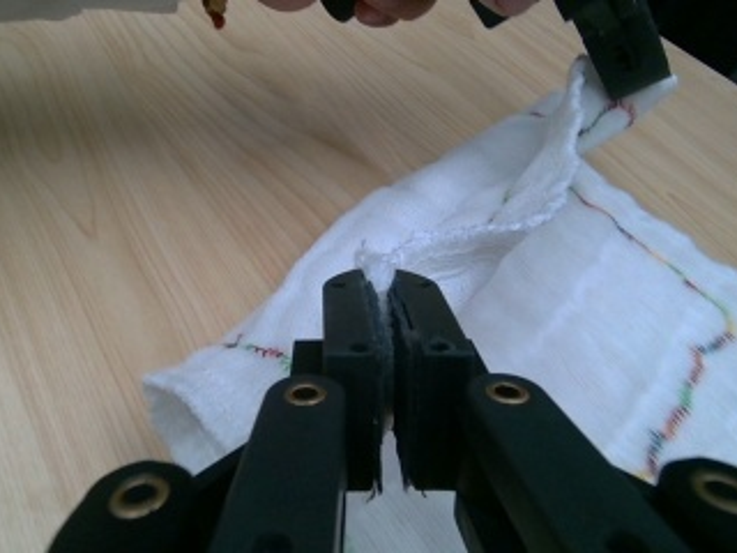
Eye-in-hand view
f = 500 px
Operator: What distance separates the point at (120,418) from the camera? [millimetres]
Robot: 159 mm
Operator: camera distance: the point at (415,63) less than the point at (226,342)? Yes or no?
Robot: no
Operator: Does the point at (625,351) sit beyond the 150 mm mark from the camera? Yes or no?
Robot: yes
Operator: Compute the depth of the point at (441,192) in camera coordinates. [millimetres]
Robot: 229 mm
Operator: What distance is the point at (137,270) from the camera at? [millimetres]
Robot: 193 mm
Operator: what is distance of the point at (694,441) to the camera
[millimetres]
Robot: 208 mm
